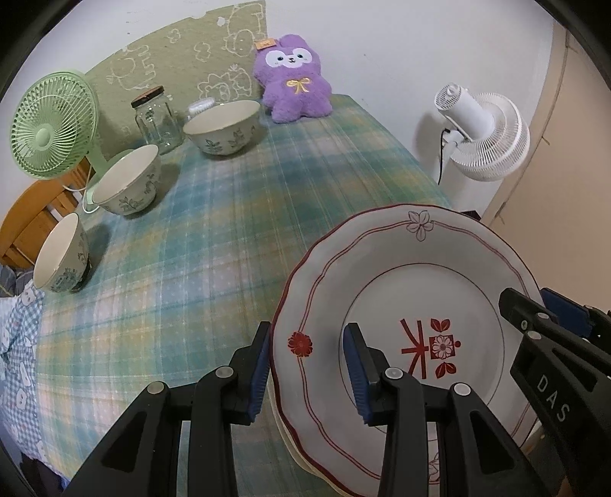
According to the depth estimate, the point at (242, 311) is 20.3 centimeters from the camera.
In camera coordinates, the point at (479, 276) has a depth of 13.2 centimeters.
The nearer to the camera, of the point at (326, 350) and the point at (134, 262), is the point at (326, 350).
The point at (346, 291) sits 13.6 centimeters from the camera.
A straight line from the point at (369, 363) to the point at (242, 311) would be 14.4 centimeters long.
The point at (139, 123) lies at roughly 29.5 centimeters from the camera.
